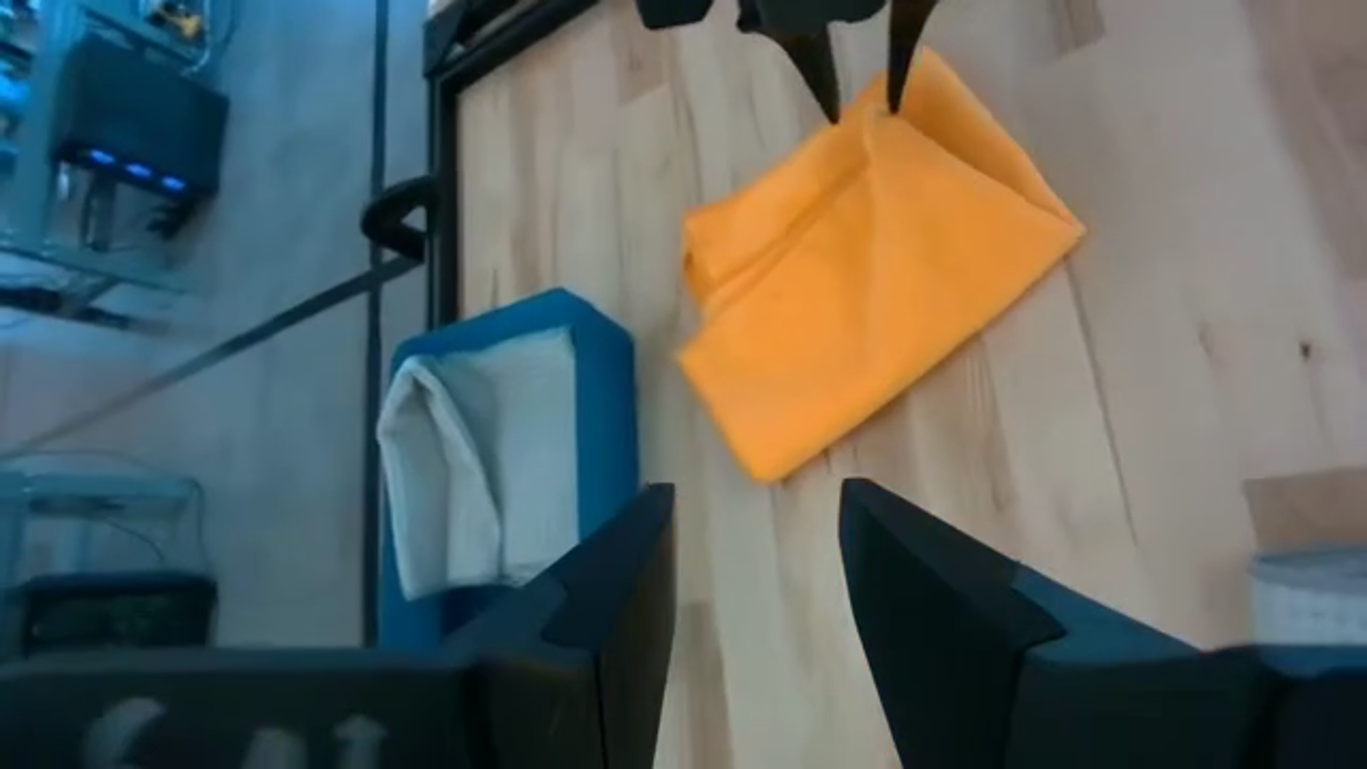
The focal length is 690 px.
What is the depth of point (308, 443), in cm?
223.5
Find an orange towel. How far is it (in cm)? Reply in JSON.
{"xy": [876, 270], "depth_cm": 37.0}
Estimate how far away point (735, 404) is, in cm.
41.0
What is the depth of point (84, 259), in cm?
273.7
